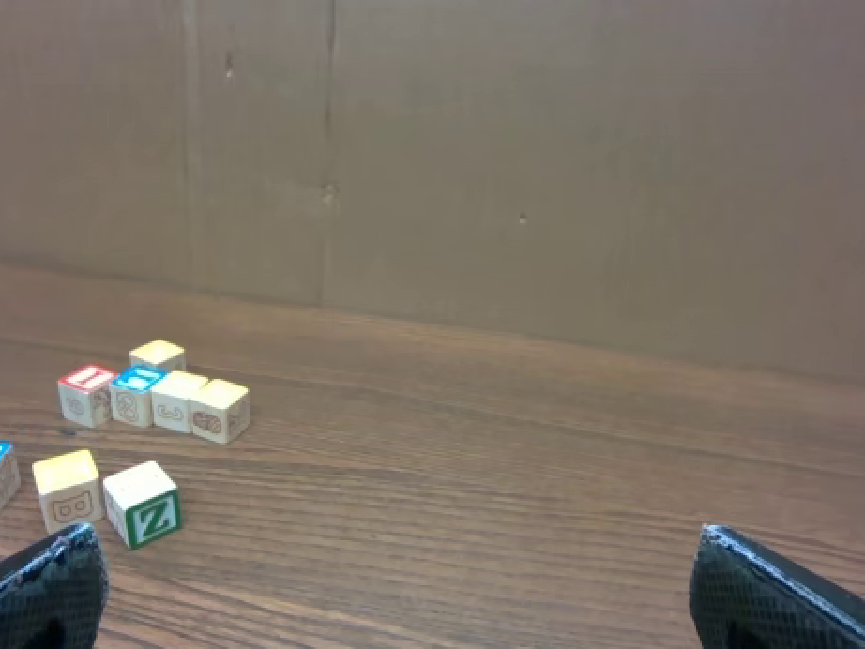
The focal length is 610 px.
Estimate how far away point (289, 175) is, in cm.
60.0
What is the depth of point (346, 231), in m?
0.613
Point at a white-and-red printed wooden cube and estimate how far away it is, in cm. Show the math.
Pixel: (85, 394)
Endpoints: (82, 424), (88, 366)
Size in the image = √((88 − 82)² + (424 − 366)²) = 58 px
True size ≈ 4.1 cm
Depth = focal length × true size ÷ size in the image = 610 × 4.1 ÷ 58 = 43.1 cm
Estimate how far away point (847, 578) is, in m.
0.352
